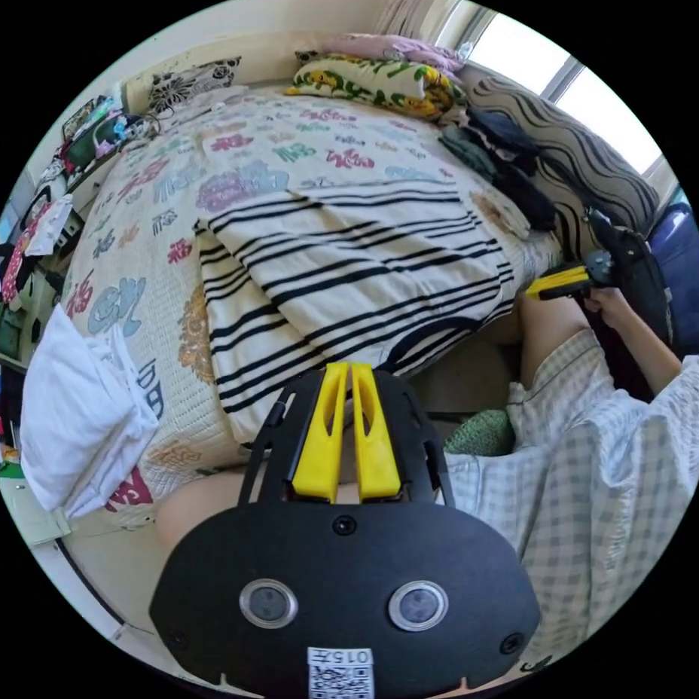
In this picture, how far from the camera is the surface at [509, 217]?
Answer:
40.0 centimetres
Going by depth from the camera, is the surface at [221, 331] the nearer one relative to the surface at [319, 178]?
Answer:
yes
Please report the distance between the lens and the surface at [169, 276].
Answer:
23.9 centimetres
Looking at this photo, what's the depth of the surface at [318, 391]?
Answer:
9.8 centimetres
